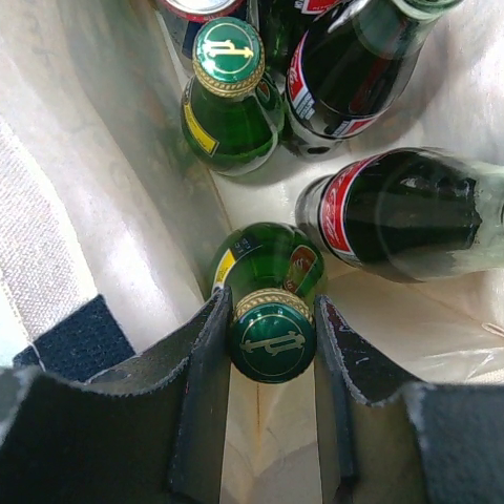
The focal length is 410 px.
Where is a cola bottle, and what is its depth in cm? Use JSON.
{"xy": [407, 215], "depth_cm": 15.0}
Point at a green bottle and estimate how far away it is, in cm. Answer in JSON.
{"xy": [268, 261], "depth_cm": 18.9}
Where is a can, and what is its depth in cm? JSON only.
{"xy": [184, 16], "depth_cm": 20.7}
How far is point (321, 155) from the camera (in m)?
0.337
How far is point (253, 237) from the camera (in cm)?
20.8
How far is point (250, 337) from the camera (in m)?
0.100
